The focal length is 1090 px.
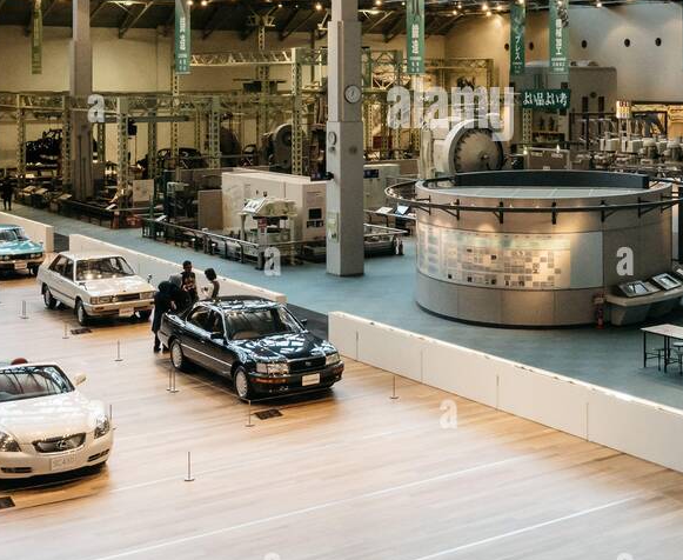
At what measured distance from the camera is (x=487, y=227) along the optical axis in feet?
65.6

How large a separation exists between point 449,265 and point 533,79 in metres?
20.5

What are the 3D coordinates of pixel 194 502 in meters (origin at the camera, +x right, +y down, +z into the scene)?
(-1.52, 2.32, 12.05)

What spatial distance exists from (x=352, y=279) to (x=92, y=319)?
22.9 ft

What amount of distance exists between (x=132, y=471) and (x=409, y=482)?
10.7ft

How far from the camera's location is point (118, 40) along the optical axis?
50.4 meters

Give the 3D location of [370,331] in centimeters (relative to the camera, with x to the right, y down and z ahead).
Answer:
(50, 81, 1796)

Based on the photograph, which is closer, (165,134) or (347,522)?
(347,522)

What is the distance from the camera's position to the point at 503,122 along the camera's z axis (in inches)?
1452

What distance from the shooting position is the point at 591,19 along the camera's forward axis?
50.0 m

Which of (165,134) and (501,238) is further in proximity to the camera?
(165,134)

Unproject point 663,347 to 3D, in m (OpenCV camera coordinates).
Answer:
(5.28, 1.11, 17.67)

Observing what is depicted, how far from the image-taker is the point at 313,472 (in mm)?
12902

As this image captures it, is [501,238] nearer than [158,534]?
No

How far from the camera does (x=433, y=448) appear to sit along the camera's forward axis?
44.4ft

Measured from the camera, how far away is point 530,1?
4980cm

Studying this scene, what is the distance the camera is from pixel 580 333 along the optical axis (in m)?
19.6

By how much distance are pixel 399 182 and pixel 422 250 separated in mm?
11726

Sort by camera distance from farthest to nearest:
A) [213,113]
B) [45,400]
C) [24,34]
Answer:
[24,34]
[213,113]
[45,400]

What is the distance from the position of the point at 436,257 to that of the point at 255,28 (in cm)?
3589

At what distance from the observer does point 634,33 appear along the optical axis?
47.7 m

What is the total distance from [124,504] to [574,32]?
144 feet

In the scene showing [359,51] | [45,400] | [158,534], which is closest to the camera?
[158,534]
